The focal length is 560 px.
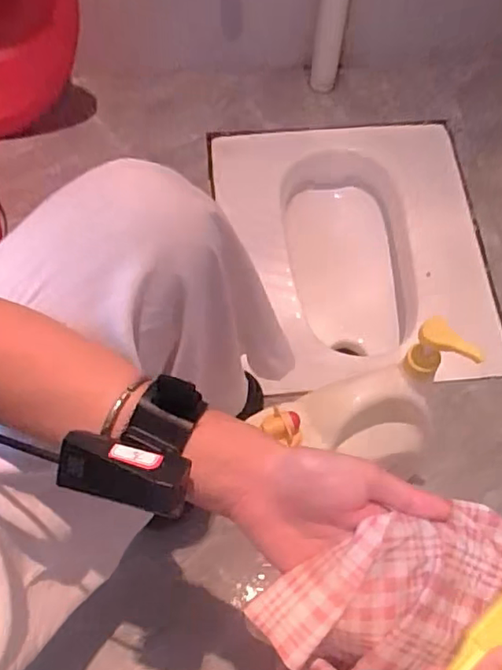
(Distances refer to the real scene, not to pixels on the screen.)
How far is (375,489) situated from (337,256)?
0.84m

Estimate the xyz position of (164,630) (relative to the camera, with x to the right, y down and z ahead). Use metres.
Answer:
(-0.115, 0.391, 0.667)

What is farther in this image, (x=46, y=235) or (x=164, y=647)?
(x=164, y=647)

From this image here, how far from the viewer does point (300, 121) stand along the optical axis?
1265 millimetres

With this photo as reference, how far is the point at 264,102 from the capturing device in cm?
125.2

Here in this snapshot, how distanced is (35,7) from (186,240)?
945 millimetres

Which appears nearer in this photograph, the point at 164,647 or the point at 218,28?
the point at 164,647

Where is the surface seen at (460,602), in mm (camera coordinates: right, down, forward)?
(127, 164, 309)

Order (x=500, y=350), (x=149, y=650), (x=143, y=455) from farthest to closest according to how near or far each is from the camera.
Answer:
(x=500, y=350) > (x=149, y=650) > (x=143, y=455)

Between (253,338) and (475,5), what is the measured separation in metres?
0.91

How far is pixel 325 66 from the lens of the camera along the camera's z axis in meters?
1.20

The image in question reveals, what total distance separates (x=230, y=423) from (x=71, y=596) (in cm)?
30.5

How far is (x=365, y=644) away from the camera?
0.30 metres

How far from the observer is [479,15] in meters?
1.14

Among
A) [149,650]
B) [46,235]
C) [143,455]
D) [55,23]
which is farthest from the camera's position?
[55,23]

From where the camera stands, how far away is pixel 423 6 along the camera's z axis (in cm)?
114.2

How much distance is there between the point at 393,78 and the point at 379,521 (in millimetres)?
1087

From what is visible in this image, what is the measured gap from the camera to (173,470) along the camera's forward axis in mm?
290

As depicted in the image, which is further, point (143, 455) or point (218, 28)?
point (218, 28)

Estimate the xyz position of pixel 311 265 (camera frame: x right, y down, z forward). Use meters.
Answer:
(0.117, -0.106, 1.142)

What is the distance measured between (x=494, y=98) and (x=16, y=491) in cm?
111.9

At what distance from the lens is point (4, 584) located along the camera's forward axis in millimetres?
419

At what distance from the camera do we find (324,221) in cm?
114.7
